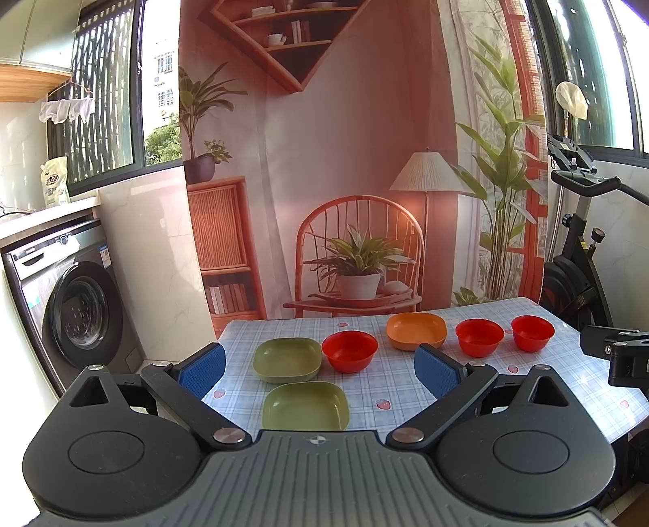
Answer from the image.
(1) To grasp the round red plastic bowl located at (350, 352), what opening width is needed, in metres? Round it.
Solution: Edge to edge, the round red plastic bowl located at (350, 352) spans 0.11 m.
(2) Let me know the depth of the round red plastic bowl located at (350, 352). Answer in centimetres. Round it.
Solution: From where the picture was taken, the round red plastic bowl located at (350, 352) is about 66 cm away.
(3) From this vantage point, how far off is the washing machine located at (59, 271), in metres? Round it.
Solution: The washing machine located at (59, 271) is at a depth of 0.90 m.
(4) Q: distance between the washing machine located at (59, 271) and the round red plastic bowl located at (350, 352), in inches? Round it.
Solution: The distance from the washing machine located at (59, 271) to the round red plastic bowl located at (350, 352) is 46 in.
